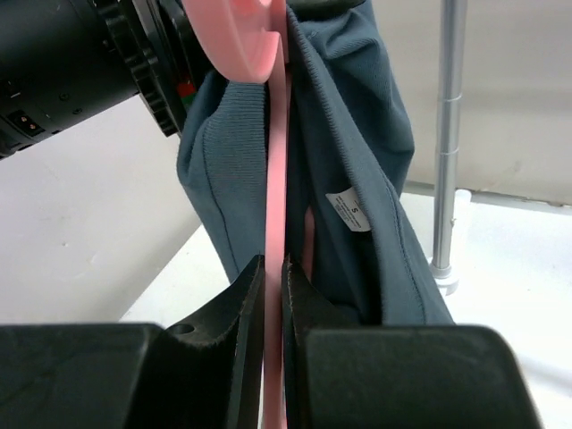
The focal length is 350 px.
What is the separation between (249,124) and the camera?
0.128 metres

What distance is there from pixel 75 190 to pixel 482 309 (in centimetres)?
69.8

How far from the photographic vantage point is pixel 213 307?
0.304 feet

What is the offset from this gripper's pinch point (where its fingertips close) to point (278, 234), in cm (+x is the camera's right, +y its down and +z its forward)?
(0.2, -1.3, -1.8)

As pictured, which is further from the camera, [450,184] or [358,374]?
[450,184]

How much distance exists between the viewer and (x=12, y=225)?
57.0cm

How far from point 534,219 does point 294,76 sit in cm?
60.5

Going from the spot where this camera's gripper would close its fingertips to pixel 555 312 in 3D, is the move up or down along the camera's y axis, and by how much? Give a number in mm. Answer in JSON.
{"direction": "down", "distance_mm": 109}

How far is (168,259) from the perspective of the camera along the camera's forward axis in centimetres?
81.9

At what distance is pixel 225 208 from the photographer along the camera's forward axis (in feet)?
0.477

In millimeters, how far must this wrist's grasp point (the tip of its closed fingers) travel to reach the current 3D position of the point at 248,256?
13

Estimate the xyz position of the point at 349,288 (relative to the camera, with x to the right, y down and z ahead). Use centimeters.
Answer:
(3.1, 3.5, 17.4)

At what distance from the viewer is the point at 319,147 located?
0.144 metres

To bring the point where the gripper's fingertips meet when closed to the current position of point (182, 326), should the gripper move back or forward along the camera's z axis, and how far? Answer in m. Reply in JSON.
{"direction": "back", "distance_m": 0.070}

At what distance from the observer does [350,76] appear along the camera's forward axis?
0.155m

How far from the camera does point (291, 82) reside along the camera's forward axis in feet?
0.452

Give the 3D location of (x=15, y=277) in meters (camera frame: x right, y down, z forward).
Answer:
(-0.459, 0.102, 0.588)

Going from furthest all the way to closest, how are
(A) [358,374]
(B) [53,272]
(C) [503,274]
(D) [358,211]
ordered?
(B) [53,272] → (C) [503,274] → (D) [358,211] → (A) [358,374]

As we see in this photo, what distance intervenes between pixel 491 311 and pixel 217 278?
0.481 meters

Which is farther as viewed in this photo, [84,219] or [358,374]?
[84,219]

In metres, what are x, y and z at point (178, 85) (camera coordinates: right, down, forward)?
(-0.043, -0.052, 0.138)

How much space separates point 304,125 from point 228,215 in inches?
1.89

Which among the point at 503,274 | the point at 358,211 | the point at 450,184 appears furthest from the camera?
the point at 503,274

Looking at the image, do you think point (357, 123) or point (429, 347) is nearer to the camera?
point (429, 347)

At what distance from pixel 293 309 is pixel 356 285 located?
0.282ft

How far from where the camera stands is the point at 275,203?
0.432ft

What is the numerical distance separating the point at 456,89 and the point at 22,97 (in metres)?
0.333
